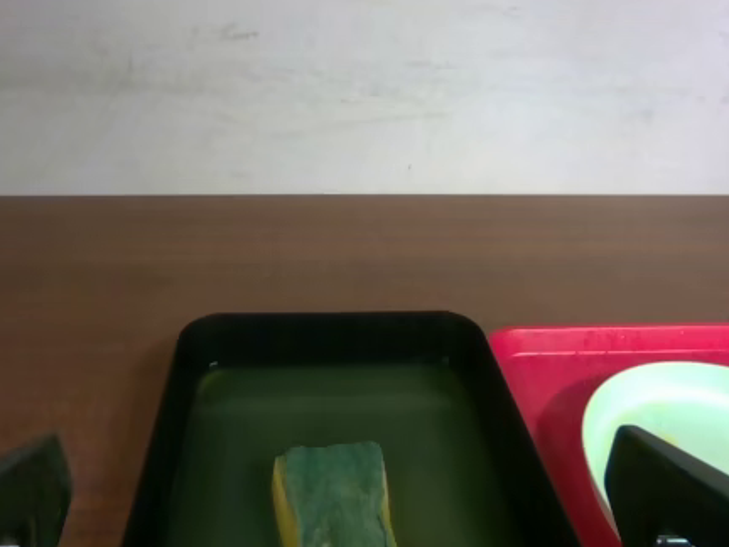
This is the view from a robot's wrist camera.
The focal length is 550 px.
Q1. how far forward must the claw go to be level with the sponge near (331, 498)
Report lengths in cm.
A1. 10.7 cm.

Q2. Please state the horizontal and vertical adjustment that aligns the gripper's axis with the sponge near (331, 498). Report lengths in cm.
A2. Left: 0.4 cm, then down: 13.3 cm.

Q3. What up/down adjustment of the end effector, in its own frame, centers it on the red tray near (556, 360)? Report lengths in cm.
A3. Down: 15.6 cm.

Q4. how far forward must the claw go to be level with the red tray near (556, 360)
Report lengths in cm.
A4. 24.5 cm.

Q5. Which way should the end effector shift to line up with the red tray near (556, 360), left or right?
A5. Right.

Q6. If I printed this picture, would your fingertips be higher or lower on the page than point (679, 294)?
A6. Lower.

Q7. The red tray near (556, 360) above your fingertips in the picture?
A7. Yes.

